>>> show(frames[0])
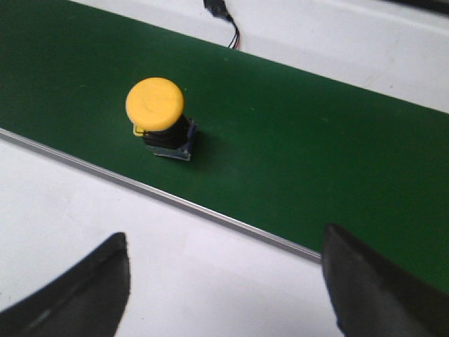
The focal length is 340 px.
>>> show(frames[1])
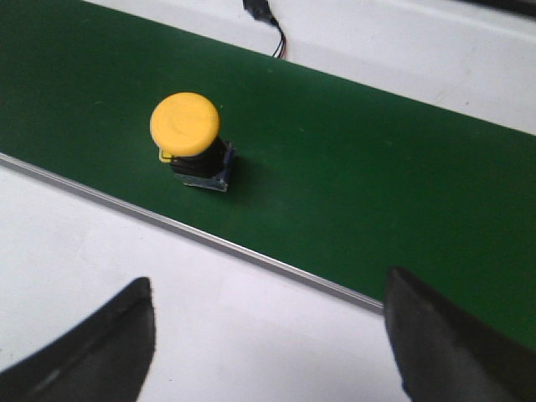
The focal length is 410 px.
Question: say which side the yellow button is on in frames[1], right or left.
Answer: left

